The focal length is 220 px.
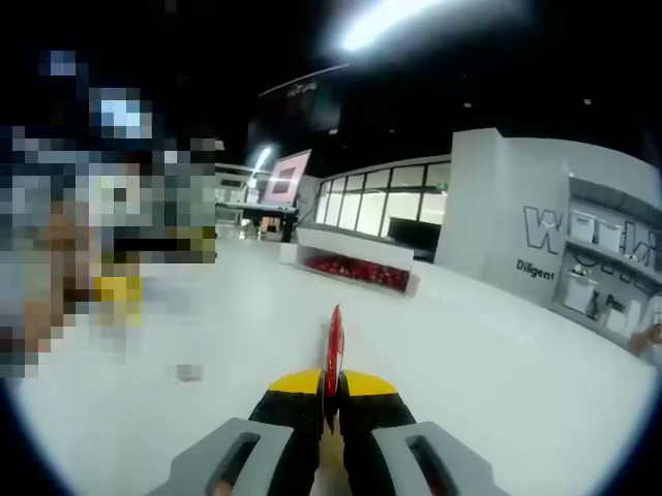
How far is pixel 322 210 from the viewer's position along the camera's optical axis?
5.19 m

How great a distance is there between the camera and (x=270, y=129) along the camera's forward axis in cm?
82.6

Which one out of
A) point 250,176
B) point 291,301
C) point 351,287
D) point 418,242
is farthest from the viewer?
point 250,176

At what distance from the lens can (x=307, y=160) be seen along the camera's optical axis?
0.76 m

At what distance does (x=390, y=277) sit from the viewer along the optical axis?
42.3 centimetres

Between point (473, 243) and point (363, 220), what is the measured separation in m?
2.81

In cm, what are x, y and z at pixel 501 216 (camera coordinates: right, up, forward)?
(185.4, 54.0, 183.8)

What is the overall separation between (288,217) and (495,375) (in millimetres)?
890

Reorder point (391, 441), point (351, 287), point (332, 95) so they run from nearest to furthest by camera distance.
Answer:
point (391, 441) < point (351, 287) < point (332, 95)

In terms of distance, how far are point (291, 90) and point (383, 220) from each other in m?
3.65

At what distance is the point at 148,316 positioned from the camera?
15.1 centimetres

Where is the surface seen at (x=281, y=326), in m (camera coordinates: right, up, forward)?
(-0.051, -0.061, 0.208)

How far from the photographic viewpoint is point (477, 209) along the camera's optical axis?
2076 millimetres

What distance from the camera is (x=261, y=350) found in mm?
159

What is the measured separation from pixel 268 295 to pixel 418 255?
2.72m

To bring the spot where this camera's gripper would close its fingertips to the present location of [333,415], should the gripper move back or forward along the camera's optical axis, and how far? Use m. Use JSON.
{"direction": "back", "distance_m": 0.035}

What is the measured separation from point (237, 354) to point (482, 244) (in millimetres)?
2590

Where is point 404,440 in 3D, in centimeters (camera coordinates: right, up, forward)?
(2.2, -5.4, 4.8)

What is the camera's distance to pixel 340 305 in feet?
0.96

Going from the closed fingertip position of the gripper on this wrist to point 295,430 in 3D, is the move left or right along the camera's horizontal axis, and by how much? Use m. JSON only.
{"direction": "left", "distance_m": 0.024}

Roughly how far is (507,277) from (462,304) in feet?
6.97

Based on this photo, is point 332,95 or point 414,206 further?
point 414,206

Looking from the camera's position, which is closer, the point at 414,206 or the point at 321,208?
the point at 414,206

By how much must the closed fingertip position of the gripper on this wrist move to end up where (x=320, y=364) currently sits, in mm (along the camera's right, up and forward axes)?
(-21, -22, 30)

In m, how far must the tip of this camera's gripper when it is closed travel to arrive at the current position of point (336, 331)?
0.03

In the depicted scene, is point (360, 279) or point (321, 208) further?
point (321, 208)

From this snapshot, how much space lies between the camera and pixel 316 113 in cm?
68.3
